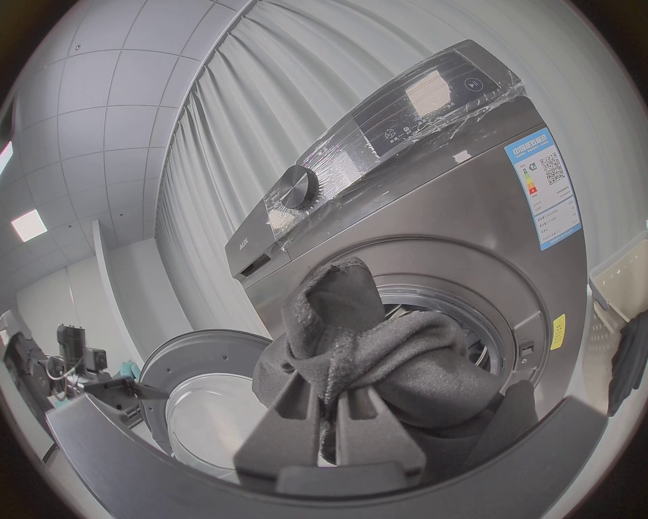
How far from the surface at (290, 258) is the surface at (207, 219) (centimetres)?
That's roughly 152 cm.
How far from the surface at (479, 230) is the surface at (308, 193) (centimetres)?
That's roughly 20 cm.
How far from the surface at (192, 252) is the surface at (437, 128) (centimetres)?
That's roughly 233 cm.
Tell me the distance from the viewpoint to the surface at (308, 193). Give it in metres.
The depth is 0.21 m.
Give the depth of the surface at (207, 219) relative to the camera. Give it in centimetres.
The surface at (207, 219) sits about 138 cm away.
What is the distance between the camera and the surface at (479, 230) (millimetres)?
Depth: 140 mm.
